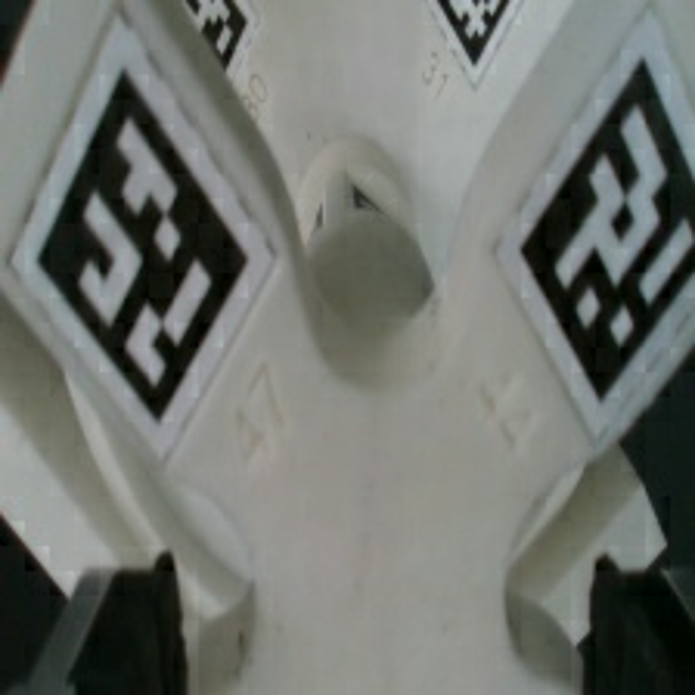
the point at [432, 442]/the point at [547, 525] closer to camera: the point at [432, 442]
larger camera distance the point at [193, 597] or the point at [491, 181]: the point at [193, 597]
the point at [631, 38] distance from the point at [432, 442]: 4.0 cm
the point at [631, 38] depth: 6.3 cm
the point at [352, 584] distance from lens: 7.8 cm
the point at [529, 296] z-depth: 7.0 cm
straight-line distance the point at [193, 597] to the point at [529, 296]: 16.3 cm
